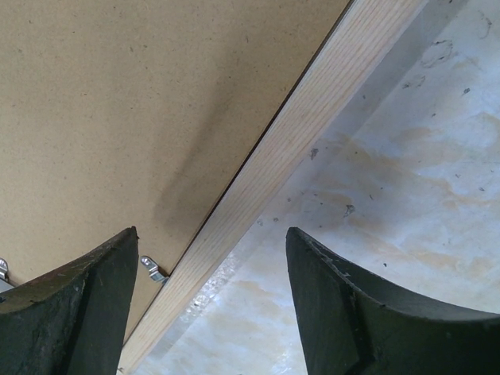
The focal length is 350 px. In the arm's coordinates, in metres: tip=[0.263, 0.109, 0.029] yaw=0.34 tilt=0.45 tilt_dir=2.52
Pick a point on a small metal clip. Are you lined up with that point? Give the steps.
Small metal clip: pixel (1, 265)
Going straight down, the gripper lands at: (212, 232)
Gap right in the image ~ -0.145 m
Gap up in the image ~ -0.063 m
Image right, in the arm's axes = (cos(yaw), sin(yaw)) = (cos(0.34), sin(0.34)) = (0.943, 0.333)
Image up, in the arm's axes = (-sin(yaw), cos(yaw)) = (-0.333, 0.943)
Move = gap right * image right + gap up * image up = -0.145 * (0.943, 0.333) + (-0.063) * (-0.333, 0.943) = (-0.116, -0.108) m
Goal = tip + move = (0.263, 0.109) + (-0.116, -0.108) = (0.147, 0.001) m
Length of the move = sqrt((-0.116)**2 + (-0.108)**2) = 0.158 m
Lined up (within 0.02 m)? 0.158 >= 0.02, so no
